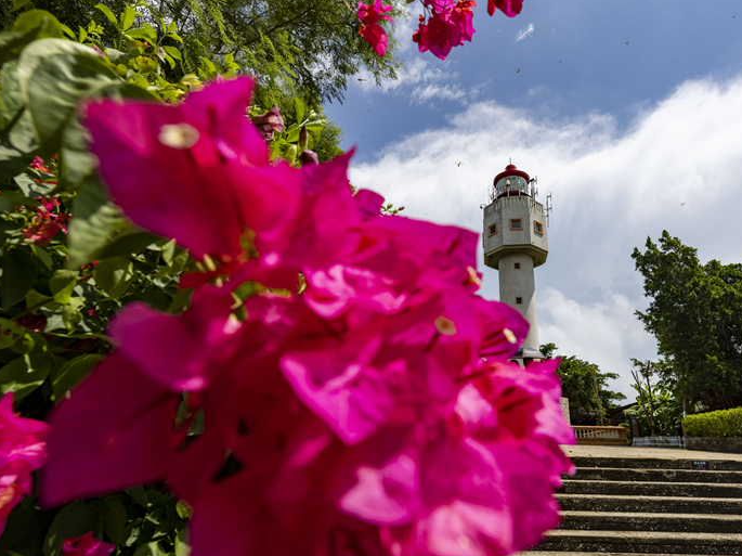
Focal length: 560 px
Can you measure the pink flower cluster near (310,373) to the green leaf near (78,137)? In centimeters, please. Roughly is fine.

Just about 15 centimeters.

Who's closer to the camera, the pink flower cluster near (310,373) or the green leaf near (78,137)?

The pink flower cluster, I think.

